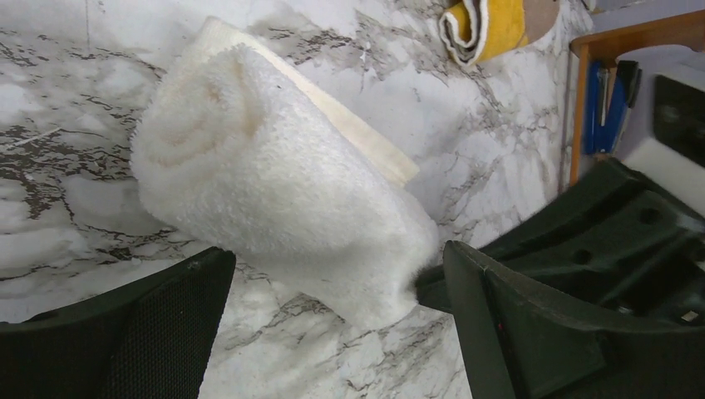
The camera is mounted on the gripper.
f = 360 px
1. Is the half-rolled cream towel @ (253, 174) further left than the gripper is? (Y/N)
Y
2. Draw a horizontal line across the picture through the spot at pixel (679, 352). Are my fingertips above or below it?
In the picture, the fingertips are above the spot at pixel (679, 352).
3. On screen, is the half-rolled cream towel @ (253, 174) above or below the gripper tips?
The half-rolled cream towel @ (253, 174) appears above the gripper tips in the camera image.
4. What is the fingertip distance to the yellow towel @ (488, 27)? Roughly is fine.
Something like 236 millimetres.
